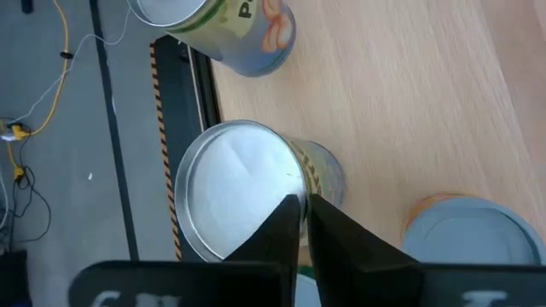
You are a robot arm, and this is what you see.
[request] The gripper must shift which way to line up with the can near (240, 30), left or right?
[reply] left
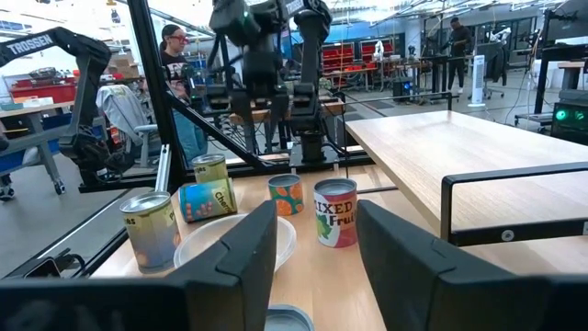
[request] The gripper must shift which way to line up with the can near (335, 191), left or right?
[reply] right
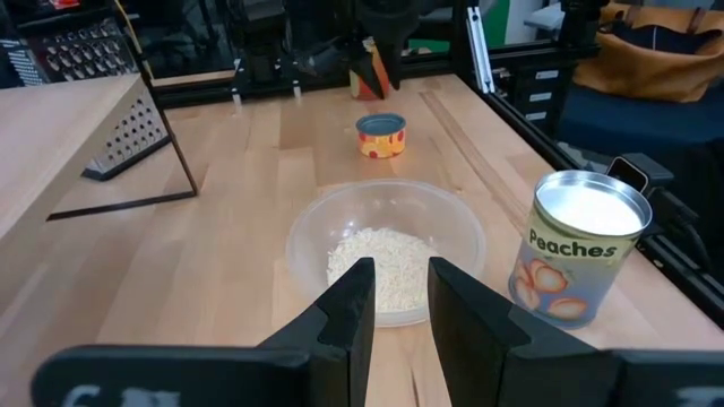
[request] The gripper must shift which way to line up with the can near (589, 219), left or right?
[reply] right
